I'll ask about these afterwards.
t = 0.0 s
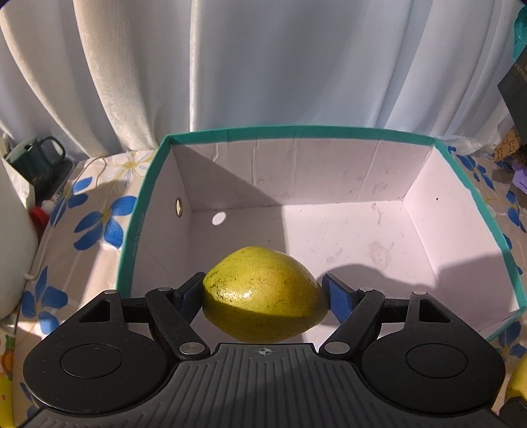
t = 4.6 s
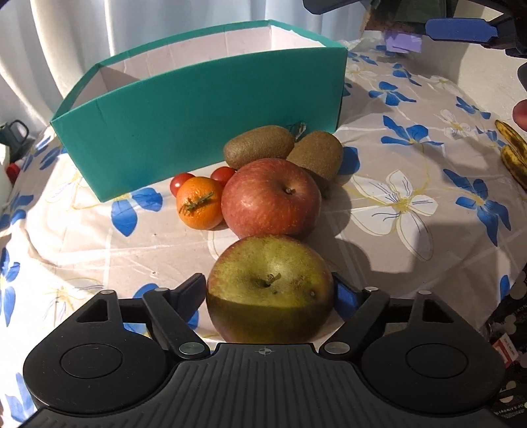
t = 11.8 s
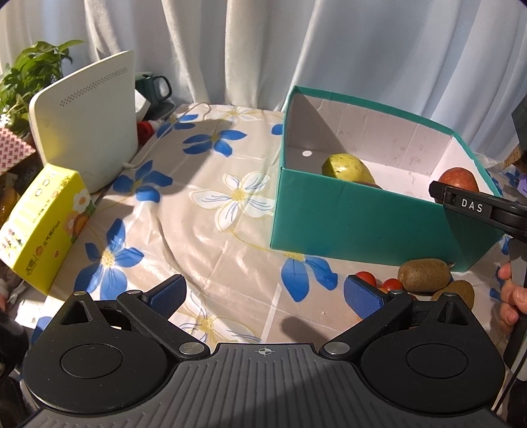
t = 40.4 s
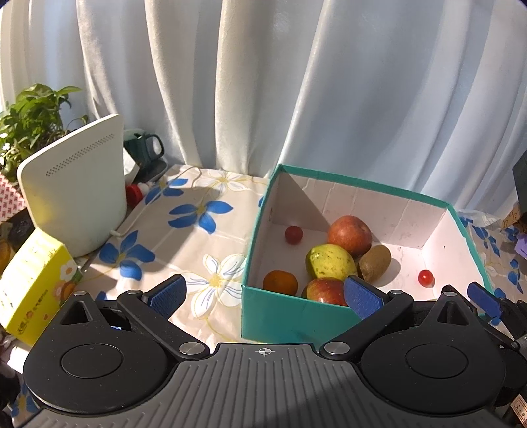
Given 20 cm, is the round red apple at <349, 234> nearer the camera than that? nope
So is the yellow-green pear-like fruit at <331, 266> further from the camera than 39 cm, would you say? nope
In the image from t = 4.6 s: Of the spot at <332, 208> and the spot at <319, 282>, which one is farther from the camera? My answer is the spot at <332, 208>.
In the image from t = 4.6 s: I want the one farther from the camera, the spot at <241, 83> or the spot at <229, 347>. The spot at <241, 83> is more distant.
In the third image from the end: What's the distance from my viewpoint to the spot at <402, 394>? 3.9 cm from the camera.
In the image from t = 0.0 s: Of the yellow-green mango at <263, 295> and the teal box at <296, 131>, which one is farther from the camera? The teal box is farther.
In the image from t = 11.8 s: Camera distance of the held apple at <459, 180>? About 19.6 cm.
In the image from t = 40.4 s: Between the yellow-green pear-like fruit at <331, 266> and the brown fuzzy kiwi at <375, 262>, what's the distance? Close to 7.4 cm.
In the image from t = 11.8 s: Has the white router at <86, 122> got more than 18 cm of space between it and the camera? yep
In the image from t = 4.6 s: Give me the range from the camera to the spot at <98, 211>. Approximately 21.5 cm.
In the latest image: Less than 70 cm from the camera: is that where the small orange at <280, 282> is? yep
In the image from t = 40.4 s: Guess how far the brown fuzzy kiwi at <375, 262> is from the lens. Somewhere near 29.8 cm.
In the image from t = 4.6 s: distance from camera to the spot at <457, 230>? Its depth is about 18.7 cm.
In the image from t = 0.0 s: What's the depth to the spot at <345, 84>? Roughly 32.4 cm.
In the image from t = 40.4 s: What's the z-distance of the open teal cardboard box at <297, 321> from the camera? 19.7 cm or so.
